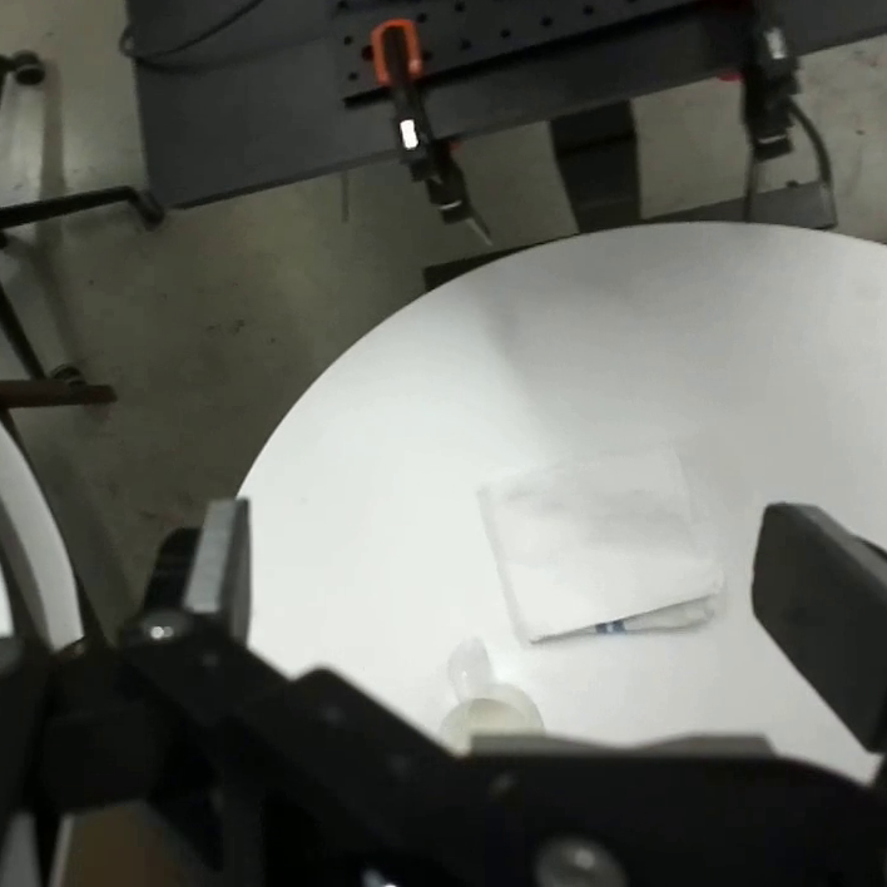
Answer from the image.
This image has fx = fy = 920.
### Would the folded white cloth go between two walls 300 mm apart? Reply YES or NO.
YES

